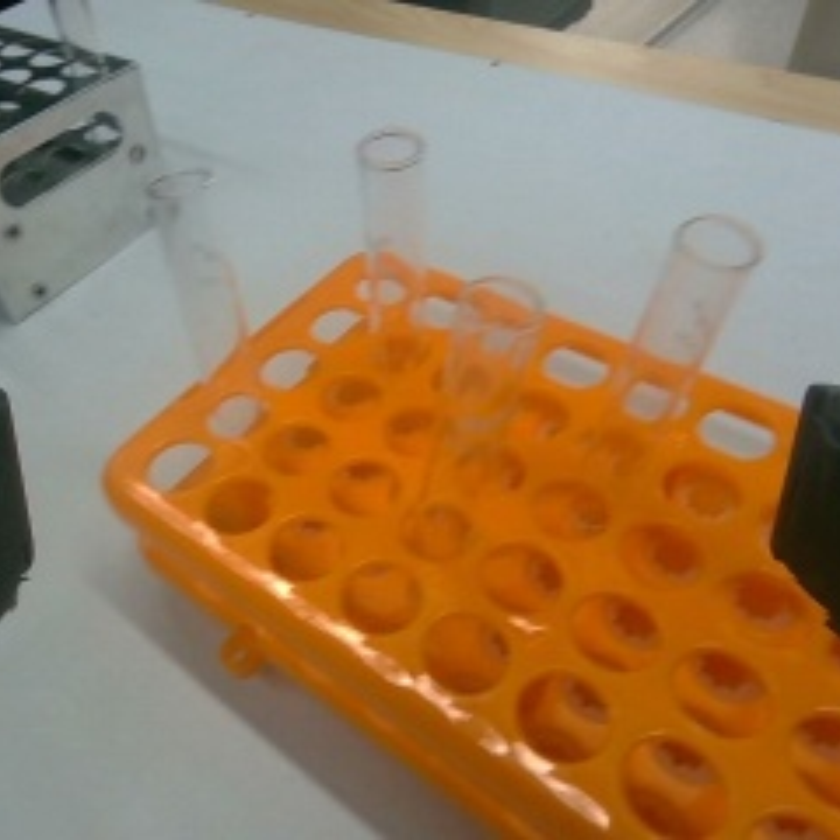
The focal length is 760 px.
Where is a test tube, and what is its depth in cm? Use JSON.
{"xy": [390, 148], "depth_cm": 17.2}
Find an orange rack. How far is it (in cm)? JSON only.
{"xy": [589, 659], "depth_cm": 15.5}
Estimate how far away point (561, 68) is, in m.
0.48
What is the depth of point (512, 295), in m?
0.13
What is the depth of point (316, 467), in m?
0.20
